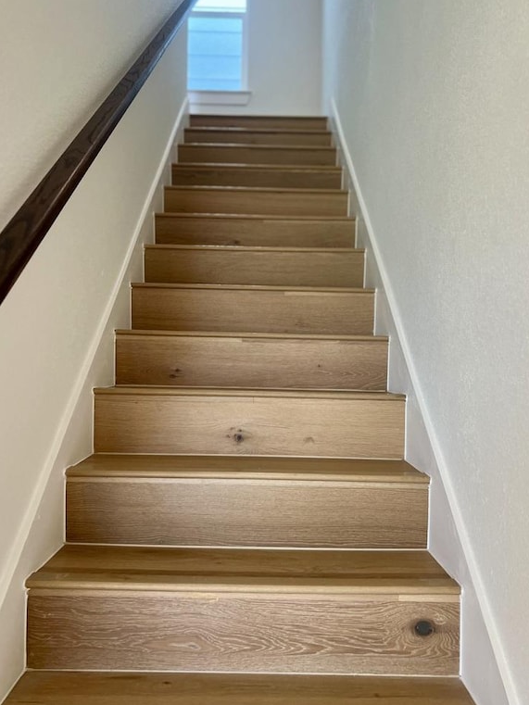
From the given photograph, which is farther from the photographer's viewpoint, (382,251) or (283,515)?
(382,251)

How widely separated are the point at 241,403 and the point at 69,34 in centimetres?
99

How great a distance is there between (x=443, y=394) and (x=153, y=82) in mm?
1803

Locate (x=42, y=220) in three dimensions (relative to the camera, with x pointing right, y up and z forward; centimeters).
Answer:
(-38, 23, 95)

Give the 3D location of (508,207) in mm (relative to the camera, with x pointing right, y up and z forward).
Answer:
(418, 248, 955)

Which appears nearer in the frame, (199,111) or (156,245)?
(156,245)

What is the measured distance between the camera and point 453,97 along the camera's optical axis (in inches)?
48.0

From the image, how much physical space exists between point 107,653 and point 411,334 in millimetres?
1053

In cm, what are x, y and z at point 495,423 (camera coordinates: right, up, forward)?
(41, -13, 100)

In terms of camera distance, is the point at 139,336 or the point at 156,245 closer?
the point at 139,336

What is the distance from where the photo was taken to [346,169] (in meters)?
2.67

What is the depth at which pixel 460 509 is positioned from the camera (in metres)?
1.17

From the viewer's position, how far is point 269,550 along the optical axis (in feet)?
4.32

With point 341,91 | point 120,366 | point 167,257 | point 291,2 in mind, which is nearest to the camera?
point 120,366

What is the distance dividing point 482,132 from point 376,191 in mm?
943

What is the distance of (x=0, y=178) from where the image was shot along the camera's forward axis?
97cm

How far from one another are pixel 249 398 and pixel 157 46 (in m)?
1.23

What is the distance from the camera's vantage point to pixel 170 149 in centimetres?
278

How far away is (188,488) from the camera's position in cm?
134

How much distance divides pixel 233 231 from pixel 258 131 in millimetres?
1165

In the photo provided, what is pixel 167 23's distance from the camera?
212 cm

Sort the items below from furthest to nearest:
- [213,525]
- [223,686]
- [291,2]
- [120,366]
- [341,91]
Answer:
1. [291,2]
2. [341,91]
3. [120,366]
4. [213,525]
5. [223,686]

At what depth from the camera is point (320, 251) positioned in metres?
2.19
